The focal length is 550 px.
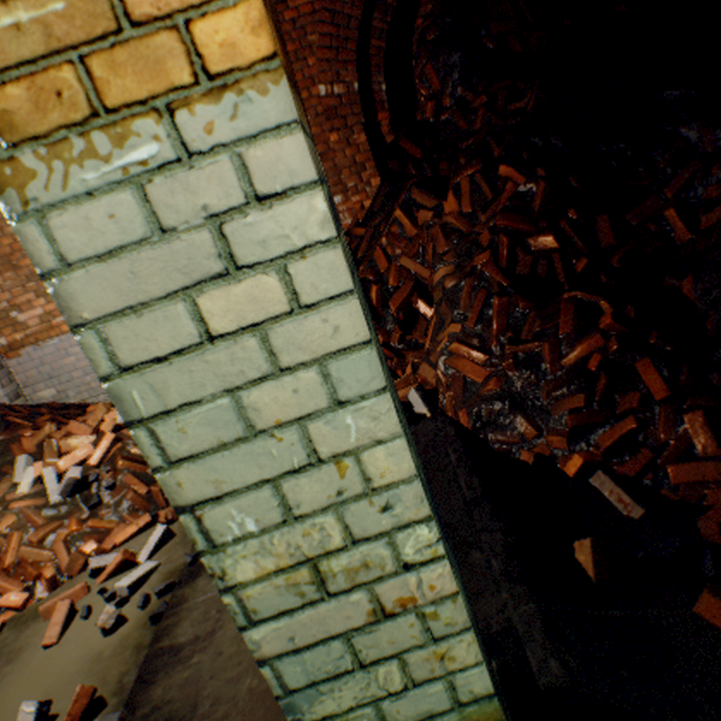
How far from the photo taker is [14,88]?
2.64ft

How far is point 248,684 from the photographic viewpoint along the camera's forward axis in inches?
106

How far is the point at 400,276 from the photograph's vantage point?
5.00 meters

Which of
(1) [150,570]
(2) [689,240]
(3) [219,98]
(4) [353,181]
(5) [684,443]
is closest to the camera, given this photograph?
(3) [219,98]

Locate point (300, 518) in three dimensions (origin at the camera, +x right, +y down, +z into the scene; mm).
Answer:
(-106, 289, 1060)

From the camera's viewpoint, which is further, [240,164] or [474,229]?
[474,229]

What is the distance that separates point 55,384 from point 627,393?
249 inches

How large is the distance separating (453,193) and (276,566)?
4.02 metres

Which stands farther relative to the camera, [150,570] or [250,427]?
[150,570]

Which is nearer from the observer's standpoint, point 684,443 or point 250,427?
point 250,427

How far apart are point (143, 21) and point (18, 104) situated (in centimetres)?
22

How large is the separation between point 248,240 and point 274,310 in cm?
12

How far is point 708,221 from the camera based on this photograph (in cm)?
350

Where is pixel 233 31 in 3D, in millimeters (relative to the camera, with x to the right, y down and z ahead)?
(-181, -478, 783)

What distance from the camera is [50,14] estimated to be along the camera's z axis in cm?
77

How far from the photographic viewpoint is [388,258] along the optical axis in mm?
5134

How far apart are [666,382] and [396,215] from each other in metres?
2.87

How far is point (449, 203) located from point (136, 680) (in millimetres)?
3853

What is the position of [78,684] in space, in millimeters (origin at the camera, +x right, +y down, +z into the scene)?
(-1631, 1875, 3529)

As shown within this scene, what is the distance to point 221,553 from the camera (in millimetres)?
1078

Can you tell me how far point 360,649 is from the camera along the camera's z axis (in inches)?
45.7

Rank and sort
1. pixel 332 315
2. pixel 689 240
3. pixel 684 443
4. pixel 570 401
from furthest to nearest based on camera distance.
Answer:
pixel 689 240, pixel 570 401, pixel 684 443, pixel 332 315

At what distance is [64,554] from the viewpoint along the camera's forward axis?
15.9 ft
